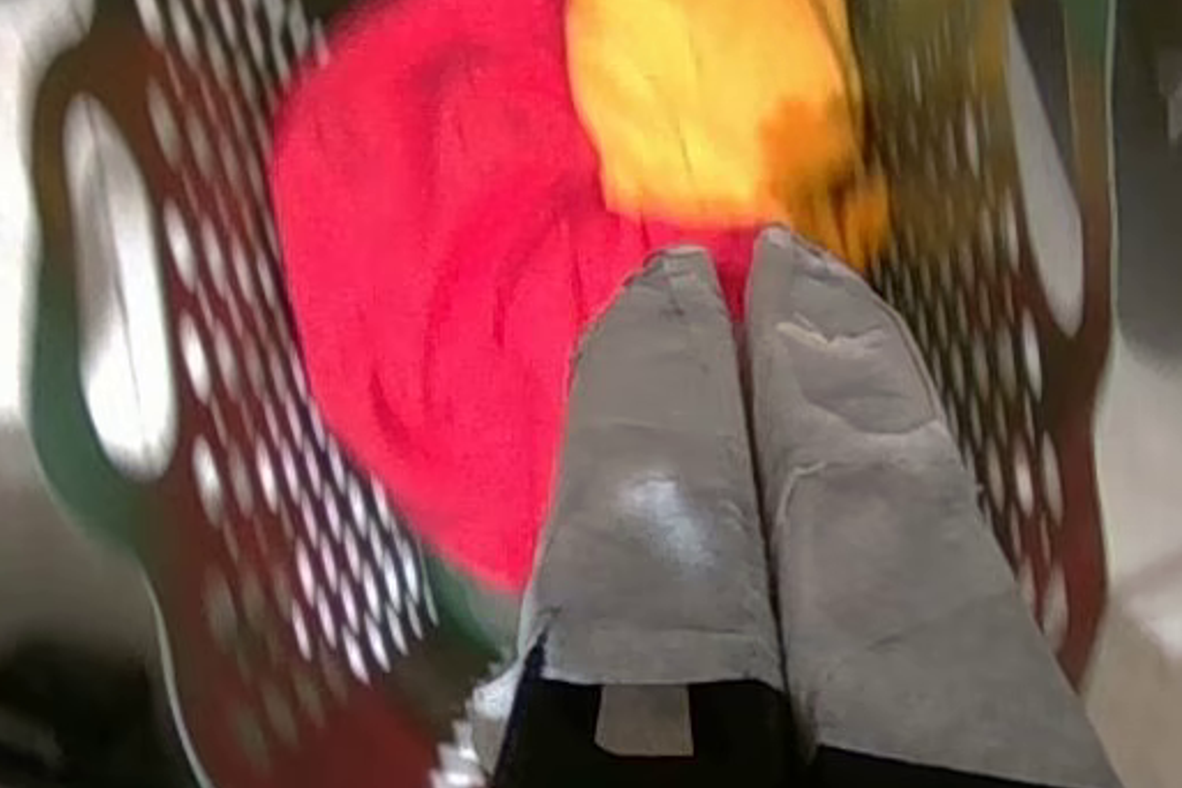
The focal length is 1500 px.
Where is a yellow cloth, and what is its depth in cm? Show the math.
Position in the image: (713, 79)
Edges: (570, 69), (845, 10)
Span in the image = √((845 - 570)² + (69 - 10)²) = 281 px
Actual span ≈ 11.3 cm
Distance = focal length × actual span / span in the image = 1500 × 11.3 / 281 = 60.3 cm
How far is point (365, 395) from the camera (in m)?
0.578
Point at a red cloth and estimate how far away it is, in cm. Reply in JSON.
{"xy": [457, 245], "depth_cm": 57.6}
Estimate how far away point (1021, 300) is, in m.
0.459
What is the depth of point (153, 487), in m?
0.443
